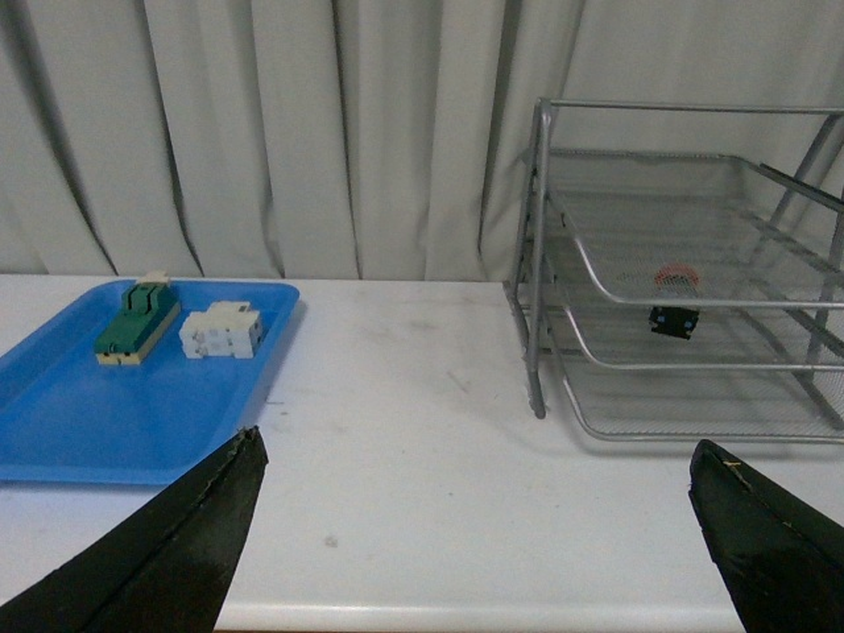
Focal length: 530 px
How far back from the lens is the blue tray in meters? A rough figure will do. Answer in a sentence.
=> The camera is separated from the blue tray by 0.52 metres.
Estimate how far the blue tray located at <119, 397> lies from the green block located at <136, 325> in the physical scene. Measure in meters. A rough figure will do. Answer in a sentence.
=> The blue tray lies at a distance from the green block located at <136, 325> of about 0.09 metres.
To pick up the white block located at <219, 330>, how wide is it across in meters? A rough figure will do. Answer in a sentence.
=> The real width of the white block located at <219, 330> is roughly 0.09 metres.
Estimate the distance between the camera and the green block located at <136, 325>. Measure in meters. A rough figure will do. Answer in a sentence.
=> The green block located at <136, 325> sits 0.57 metres from the camera.
